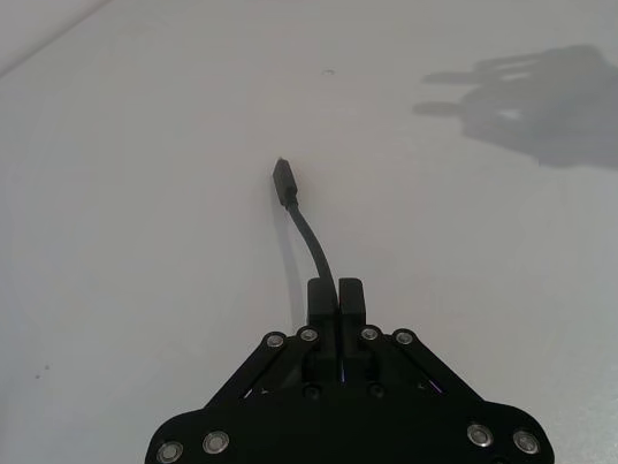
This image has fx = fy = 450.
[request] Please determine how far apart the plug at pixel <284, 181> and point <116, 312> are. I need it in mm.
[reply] ~113 mm.
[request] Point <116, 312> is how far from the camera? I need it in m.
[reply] ~0.232 m.
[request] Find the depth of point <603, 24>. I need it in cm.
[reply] ~32.4 cm.
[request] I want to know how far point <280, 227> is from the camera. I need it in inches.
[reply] ~10.2 in.
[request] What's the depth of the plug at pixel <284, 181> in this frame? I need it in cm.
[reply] ~25.7 cm.
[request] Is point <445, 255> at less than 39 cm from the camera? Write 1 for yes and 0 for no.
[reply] 1
